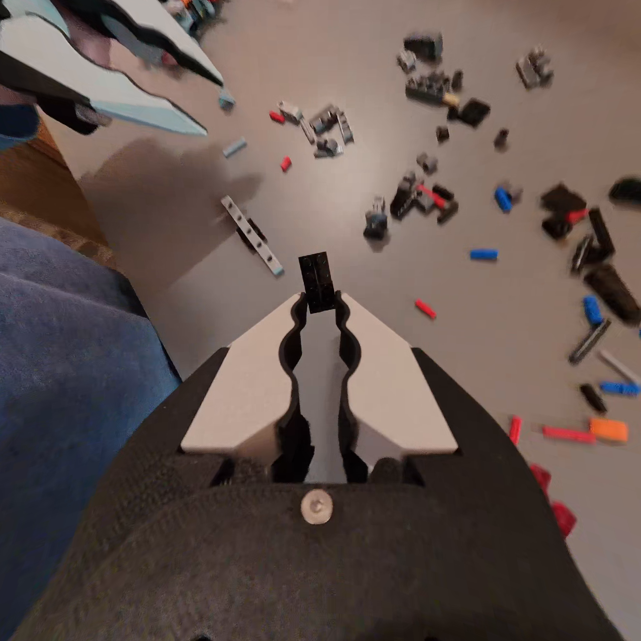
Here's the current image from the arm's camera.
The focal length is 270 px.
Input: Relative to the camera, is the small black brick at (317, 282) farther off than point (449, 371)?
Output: Nope.
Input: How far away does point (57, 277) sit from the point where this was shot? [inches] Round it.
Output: I'd estimate 8 inches.
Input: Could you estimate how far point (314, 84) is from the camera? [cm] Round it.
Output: Looks like 24 centimetres.
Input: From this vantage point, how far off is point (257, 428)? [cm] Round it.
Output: Roughly 7 centimetres.
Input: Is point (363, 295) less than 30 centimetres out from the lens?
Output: Yep.
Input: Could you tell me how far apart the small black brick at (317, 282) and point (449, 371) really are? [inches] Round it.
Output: Straight line: 4 inches.
